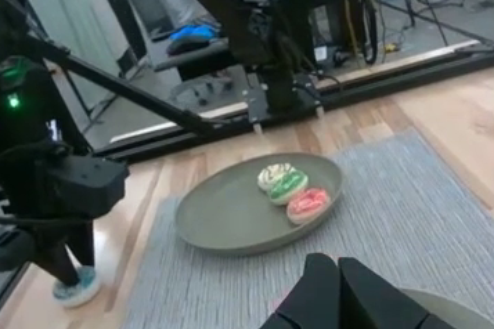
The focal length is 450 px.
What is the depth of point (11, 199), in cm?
39.5
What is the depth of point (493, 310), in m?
0.329
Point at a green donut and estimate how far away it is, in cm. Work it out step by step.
Location: (294, 184)
Edges: (273, 202), (302, 173)
Span in the image = √((302 - 273)² + (202 - 173)²) = 41 px
Real span ≈ 4.7 cm
Distance from the camera = focal length × real span / span in the image = 450 × 4.7 / 41 = 51.6 cm
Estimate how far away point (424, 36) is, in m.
3.694
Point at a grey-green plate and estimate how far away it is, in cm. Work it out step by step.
Location: (231, 223)
Edges: (177, 232), (342, 177)
Span in the image = √((342 - 177)² + (232 - 177)²) = 174 px
Real span ≈ 19.2 cm
Distance from the camera = focal length × real span / span in the image = 450 × 19.2 / 174 = 49.7 cm
